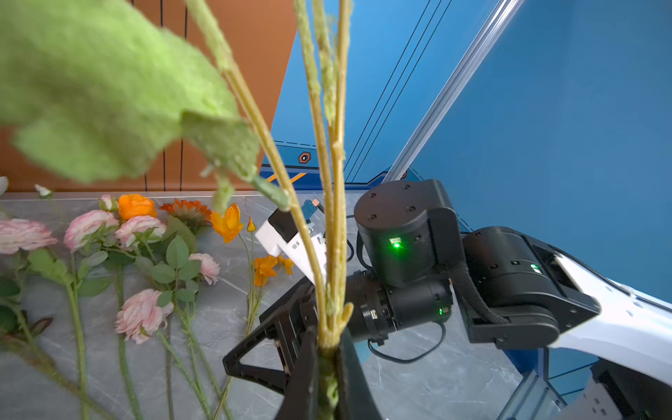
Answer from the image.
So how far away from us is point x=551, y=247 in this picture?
0.217 m.
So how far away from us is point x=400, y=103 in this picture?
0.791 m.
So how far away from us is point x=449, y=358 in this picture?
0.592 m.
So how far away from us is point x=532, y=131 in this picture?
0.664 m.
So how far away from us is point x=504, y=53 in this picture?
0.714 m.
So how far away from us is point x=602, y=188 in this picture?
0.563 m.
